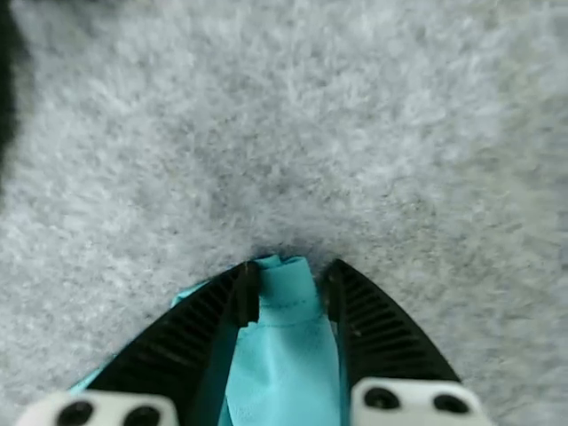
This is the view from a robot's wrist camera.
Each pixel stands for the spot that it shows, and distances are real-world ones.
d(the spot at column 287, row 167, the spot at column 155, row 282): 6.6cm
the teal shirt seen at column 284, row 356 distance from viewpoint: 13.1cm
camera-to-table seen at column 373, row 124 distance: 10.7cm
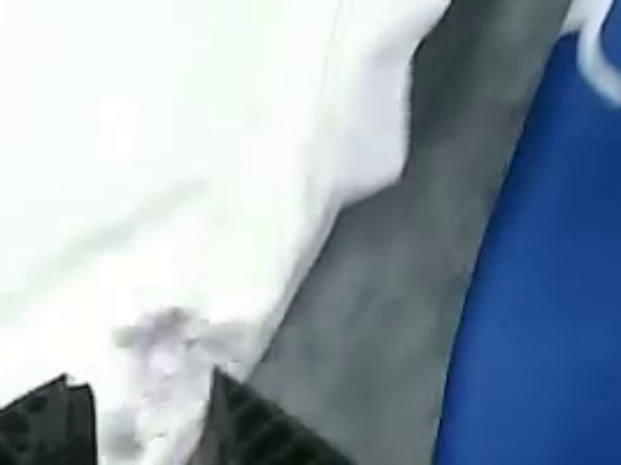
d(the spot at column 110, row 382, the spot at column 559, row 217): 9.7cm
the spot at column 333, row 254 distance from viewpoint: 22.3cm
camera-to-spot at column 619, row 235 distance: 21.3cm
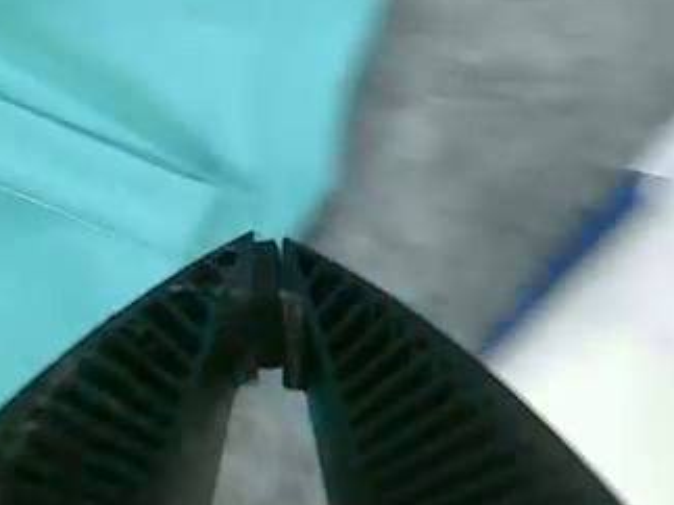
d(the teal hem seen at column 59, row 197, the spot at column 512, row 224): 11.4cm
the teal hem seen at column 59, row 197 distance from viewpoint: 21.7cm
camera-to-spot at column 320, row 362 distance: 11.2cm
